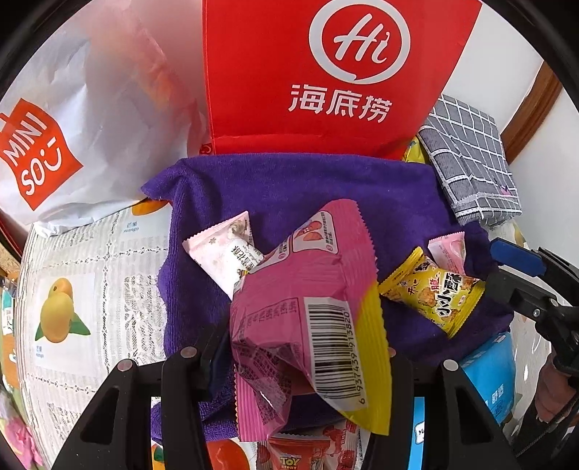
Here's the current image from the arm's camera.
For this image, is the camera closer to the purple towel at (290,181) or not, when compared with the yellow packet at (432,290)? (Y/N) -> N.
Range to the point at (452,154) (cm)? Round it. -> 22cm.
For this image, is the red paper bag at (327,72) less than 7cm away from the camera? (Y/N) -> N.
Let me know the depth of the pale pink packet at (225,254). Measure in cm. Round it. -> 15cm.
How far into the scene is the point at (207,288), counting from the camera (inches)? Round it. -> 6in.
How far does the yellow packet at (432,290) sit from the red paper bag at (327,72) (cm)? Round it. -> 19cm.
